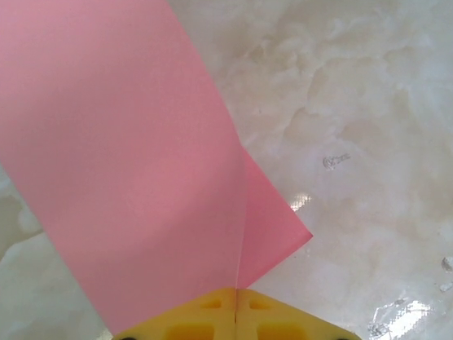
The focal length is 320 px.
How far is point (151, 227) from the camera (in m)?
0.144
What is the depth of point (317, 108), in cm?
16.1
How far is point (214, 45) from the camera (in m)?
0.166
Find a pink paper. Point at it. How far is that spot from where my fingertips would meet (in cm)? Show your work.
Where the fingertips would meet: pixel (236, 304), depth ≈ 9.4 cm
Pink paper: pixel (103, 117), depth ≈ 15.1 cm
Ahead = object depth - fingertip depth = 15.1 - 9.4 = 5.7 cm
Right of the fingertips ≈ -6.2 cm
Down from the fingertips ≈ -6.7 cm
Straight-line distance = √(ahead² + right² + down²) = √(5.7² + (-6.2)² + (-6.7)²) = 10.8 cm
